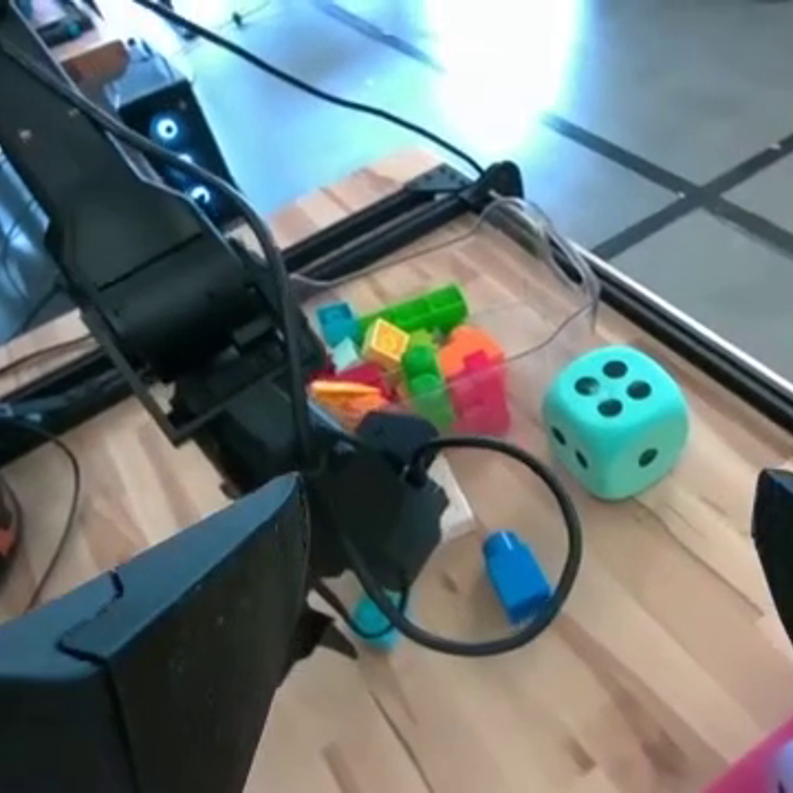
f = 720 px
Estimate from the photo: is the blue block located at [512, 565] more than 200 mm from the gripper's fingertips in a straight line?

Yes.

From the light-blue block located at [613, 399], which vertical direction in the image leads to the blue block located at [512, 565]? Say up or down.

down

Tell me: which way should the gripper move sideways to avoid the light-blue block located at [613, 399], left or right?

left

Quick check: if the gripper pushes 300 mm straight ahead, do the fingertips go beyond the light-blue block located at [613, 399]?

No.

